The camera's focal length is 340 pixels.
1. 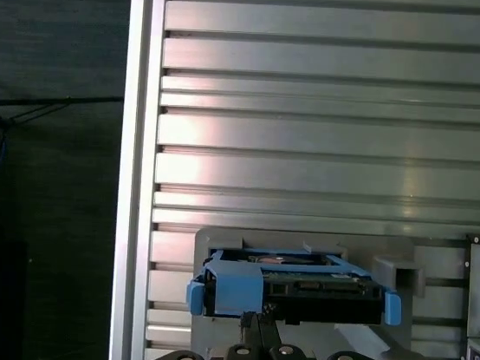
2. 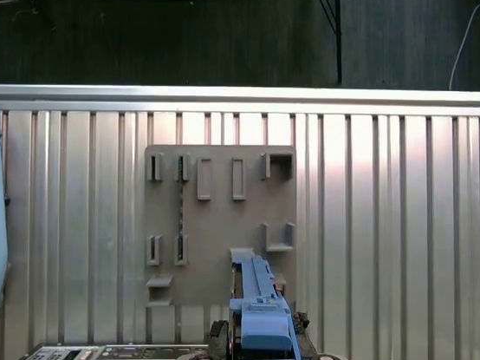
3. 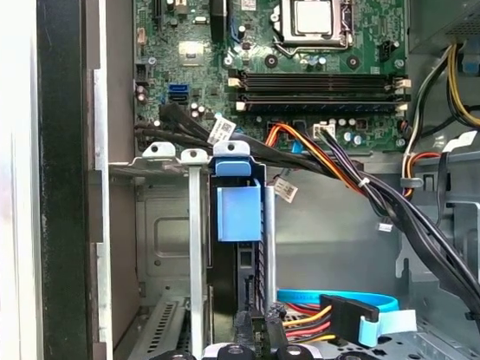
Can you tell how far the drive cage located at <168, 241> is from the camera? 315 mm.
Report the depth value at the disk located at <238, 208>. 165 mm.
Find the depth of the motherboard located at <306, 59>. 313 mm.
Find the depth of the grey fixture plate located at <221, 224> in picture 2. 464 mm.
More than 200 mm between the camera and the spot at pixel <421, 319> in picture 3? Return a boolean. True
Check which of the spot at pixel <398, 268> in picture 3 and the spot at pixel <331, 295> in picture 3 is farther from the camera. The spot at pixel <398, 268> in picture 3.
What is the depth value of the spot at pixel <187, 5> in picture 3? 303 mm.
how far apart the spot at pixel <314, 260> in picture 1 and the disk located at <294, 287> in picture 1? 124 mm.
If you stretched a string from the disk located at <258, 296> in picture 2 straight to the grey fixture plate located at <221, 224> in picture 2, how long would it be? 304 mm.
